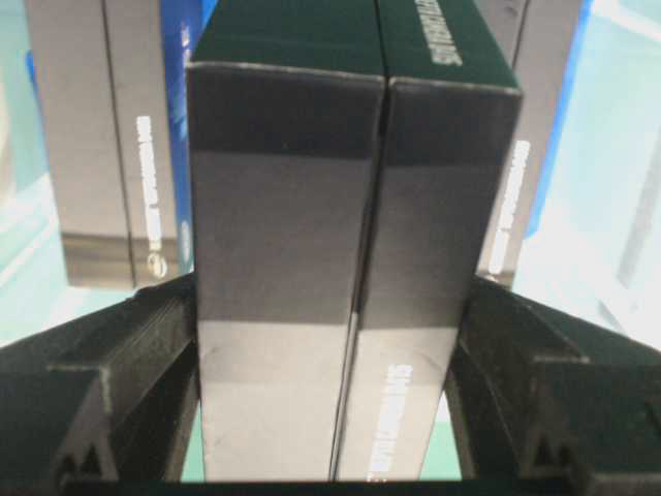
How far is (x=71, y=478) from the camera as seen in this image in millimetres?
81

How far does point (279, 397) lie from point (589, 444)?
2.97 inches

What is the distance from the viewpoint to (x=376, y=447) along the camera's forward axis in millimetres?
151

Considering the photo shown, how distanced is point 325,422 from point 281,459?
16 mm

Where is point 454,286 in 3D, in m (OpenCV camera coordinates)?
(0.023, 0.005, 0.120)

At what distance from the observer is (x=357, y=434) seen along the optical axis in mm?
149

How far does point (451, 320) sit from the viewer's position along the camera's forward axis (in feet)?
0.40

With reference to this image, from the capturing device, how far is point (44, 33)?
0.848 ft

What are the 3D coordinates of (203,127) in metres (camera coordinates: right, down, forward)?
(-0.017, -0.018, 0.092)

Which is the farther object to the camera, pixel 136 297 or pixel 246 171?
pixel 136 297

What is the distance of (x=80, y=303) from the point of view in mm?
321

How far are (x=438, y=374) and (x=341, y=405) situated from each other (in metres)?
0.02

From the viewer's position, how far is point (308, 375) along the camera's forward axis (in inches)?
5.35

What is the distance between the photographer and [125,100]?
0.27 metres

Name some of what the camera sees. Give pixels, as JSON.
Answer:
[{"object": "box", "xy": [351, 206]}]

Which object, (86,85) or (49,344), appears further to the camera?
(86,85)

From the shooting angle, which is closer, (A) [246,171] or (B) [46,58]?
(A) [246,171]

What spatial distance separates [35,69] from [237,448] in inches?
7.46
